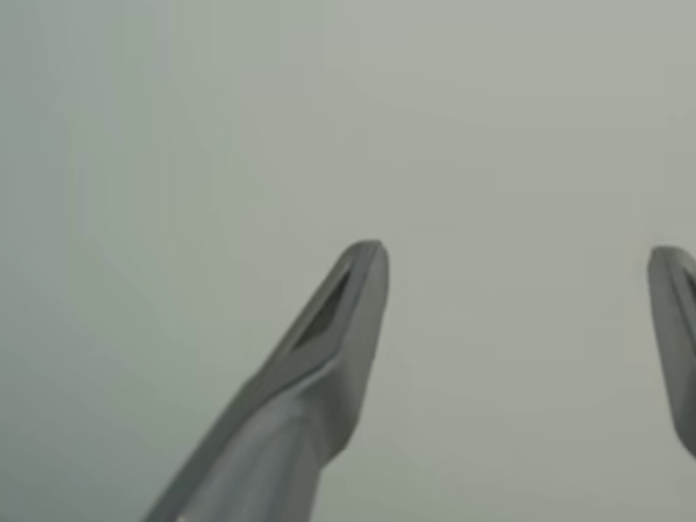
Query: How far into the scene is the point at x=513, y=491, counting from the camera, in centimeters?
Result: Somewhere near 47.0 centimeters.
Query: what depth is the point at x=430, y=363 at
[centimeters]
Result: 46.8 centimeters.
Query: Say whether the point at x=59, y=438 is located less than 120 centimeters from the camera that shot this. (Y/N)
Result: Y
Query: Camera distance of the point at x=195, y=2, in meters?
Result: It's about 0.453 meters away.
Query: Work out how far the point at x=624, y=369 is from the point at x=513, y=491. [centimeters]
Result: Around 12.0 centimeters, point to point.
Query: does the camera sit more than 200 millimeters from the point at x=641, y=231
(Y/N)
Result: Y
